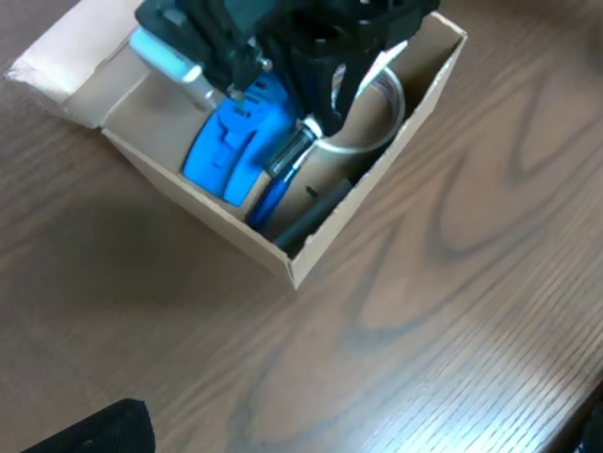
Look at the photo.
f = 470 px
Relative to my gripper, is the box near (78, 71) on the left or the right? left
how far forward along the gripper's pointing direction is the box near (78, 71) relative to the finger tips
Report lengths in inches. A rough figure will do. approx. 13 in
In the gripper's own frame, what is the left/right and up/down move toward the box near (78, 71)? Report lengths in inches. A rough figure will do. 9 in to the left / 2 in up
